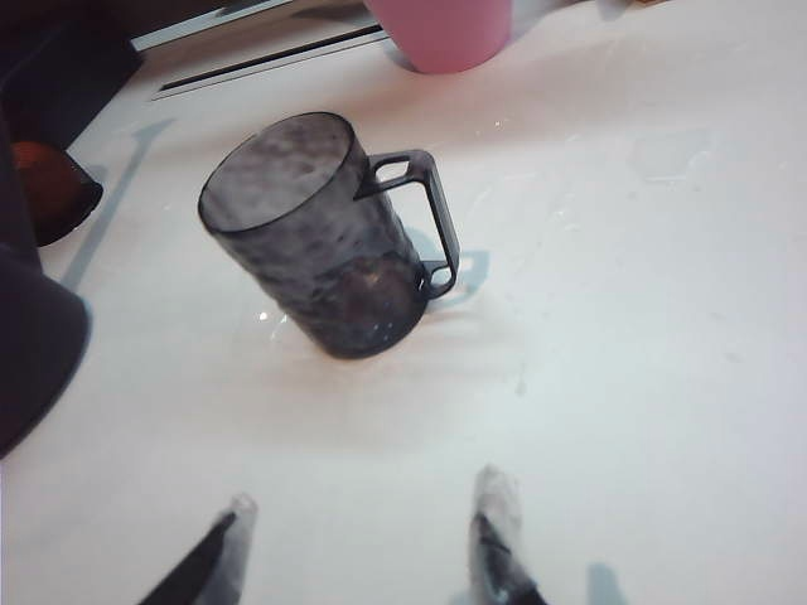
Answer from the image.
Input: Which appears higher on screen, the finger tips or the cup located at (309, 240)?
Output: the cup located at (309, 240)
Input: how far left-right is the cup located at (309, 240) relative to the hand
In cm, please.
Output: 3.6 centimeters left
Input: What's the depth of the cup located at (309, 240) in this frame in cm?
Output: 23.5 centimeters
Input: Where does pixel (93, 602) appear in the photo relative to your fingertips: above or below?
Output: below
